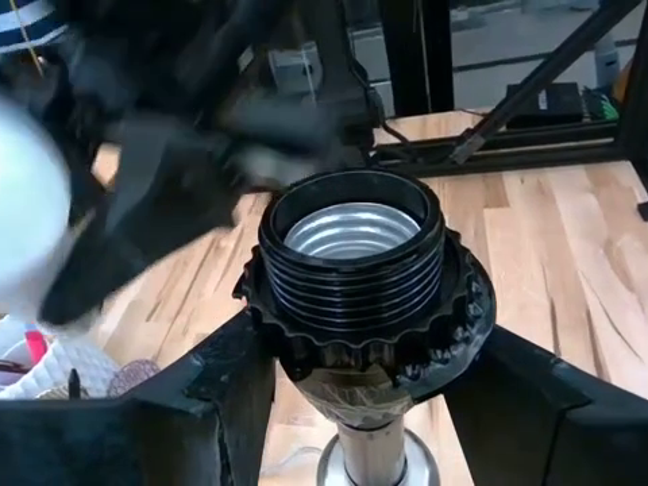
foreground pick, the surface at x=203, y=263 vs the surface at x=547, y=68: the surface at x=547, y=68
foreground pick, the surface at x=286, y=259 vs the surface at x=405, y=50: the surface at x=286, y=259
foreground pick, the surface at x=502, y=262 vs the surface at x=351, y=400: the surface at x=351, y=400
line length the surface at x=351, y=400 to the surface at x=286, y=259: 29mm
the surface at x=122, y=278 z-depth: 149mm
